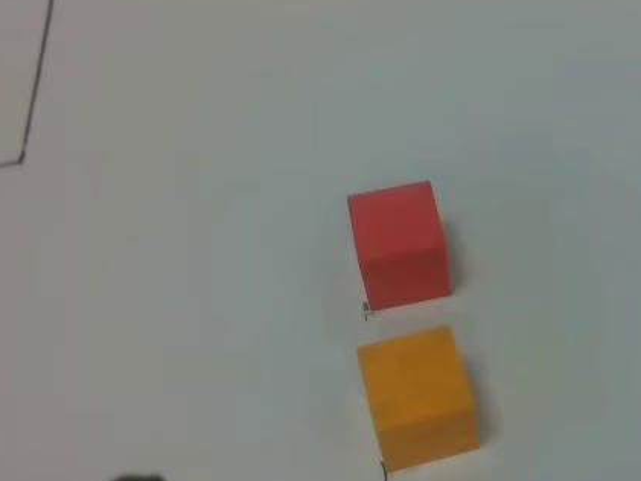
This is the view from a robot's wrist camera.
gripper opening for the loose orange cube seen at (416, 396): 4.2 centimeters
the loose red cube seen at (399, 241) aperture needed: 4.1 centimeters
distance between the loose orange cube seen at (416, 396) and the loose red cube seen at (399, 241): 7.9 centimeters
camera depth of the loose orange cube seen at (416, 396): 37.2 centimeters
